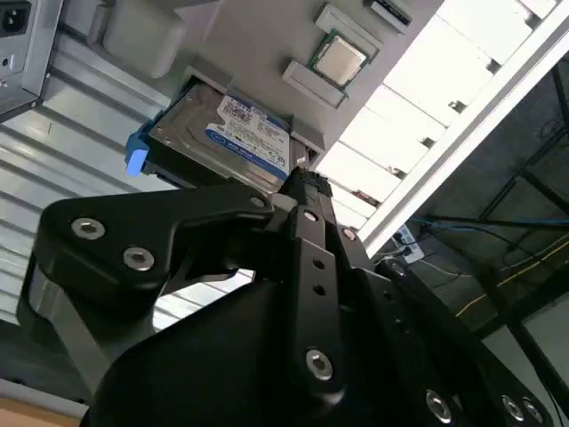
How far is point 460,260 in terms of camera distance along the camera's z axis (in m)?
1.454

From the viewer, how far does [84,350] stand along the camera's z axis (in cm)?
6.6

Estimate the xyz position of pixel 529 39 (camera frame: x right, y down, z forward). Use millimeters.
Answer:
(201, -141, 284)

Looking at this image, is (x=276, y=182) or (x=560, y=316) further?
(x=560, y=316)

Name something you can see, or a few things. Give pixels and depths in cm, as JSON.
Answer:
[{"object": "disk", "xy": [232, 143], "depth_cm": 21.6}]

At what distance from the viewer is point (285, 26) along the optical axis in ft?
0.904

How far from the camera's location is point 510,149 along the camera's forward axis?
1194mm

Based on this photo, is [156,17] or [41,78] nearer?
[156,17]

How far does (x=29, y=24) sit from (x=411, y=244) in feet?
4.498

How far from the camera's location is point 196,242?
0.320 ft

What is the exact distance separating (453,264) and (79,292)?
1.605 meters

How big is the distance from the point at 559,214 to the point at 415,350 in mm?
1582

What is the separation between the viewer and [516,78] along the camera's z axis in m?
0.301

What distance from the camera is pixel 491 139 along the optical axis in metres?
1.181

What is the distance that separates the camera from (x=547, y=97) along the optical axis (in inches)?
43.34

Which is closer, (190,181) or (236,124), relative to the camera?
(190,181)

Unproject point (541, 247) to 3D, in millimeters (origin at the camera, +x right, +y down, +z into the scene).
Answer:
(1034, 143, 1392)

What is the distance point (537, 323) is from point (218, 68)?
181.2cm
